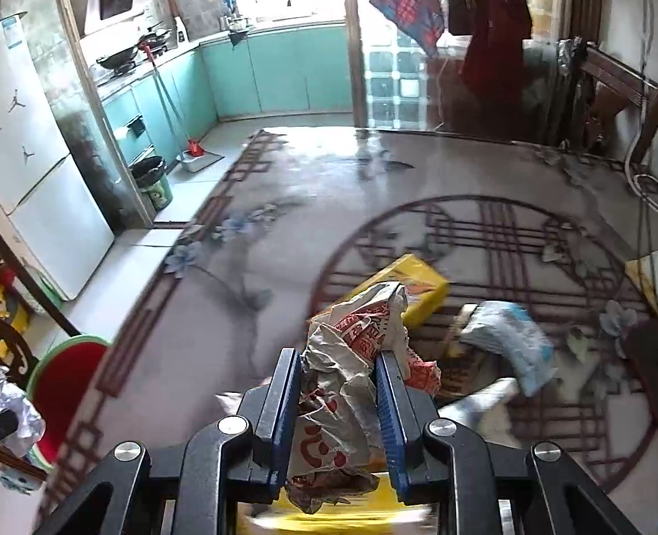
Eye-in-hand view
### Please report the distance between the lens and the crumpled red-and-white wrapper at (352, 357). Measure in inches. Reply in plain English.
In camera coordinates, the crumpled red-and-white wrapper at (352, 357) has a depth of 4.9 inches.

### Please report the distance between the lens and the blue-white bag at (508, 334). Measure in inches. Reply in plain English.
In camera coordinates, the blue-white bag at (508, 334) has a depth of 11.2 inches.

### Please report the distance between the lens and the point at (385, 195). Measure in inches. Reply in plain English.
In camera coordinates, the point at (385, 195) has a depth of 19.7 inches.

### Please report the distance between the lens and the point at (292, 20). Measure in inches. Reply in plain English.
In camera coordinates, the point at (292, 20) has a depth of 86.3 inches.

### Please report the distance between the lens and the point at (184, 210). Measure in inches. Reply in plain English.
In camera coordinates, the point at (184, 210) has a depth of 73.6 inches.

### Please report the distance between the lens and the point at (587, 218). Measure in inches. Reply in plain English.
In camera coordinates, the point at (587, 218) has a depth of 16.7 inches.

